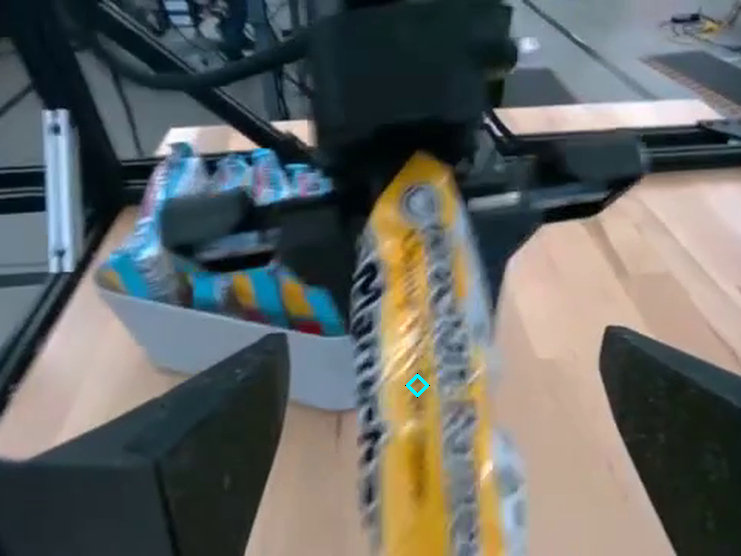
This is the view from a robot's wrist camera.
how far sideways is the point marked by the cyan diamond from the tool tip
left by 0.5 cm
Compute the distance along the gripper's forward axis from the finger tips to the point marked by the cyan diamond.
1.0 cm
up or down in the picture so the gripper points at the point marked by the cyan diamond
down
